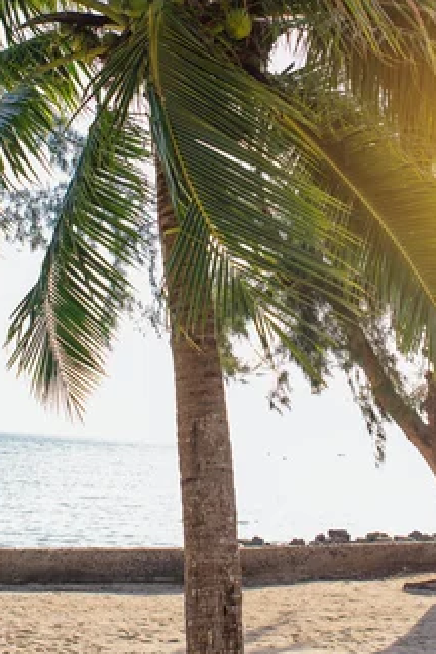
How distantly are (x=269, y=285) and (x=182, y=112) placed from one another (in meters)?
0.87

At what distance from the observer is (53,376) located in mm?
6797

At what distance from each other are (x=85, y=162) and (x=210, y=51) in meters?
1.11

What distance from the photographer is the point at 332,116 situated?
5.10 meters

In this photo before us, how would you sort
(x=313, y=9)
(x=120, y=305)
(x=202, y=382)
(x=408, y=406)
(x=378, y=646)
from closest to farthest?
(x=313, y=9) < (x=202, y=382) < (x=120, y=305) < (x=378, y=646) < (x=408, y=406)

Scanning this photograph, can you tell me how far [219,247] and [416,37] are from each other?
4.86 ft

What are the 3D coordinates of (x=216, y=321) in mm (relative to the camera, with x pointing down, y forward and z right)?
(-26, 4130, -4)

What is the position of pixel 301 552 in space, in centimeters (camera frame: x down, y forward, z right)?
(298, 1287, 112)

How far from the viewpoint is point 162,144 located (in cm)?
378

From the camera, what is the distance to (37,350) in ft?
21.8

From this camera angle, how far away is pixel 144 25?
417 cm

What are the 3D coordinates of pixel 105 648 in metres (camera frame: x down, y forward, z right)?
(2.75, 8.39, -0.97)

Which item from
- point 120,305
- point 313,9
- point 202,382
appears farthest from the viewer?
point 120,305

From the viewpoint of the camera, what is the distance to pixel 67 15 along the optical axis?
466cm

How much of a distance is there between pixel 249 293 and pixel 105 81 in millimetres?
1385

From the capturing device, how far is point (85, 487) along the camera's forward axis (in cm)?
5954

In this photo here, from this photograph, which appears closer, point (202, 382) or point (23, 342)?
point (202, 382)

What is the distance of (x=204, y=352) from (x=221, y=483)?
623 mm

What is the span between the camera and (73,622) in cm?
947

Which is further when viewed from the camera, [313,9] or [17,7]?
[17,7]

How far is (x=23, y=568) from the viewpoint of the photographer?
1195 centimetres

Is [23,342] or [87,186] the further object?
[23,342]

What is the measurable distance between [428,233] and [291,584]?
27.4 feet
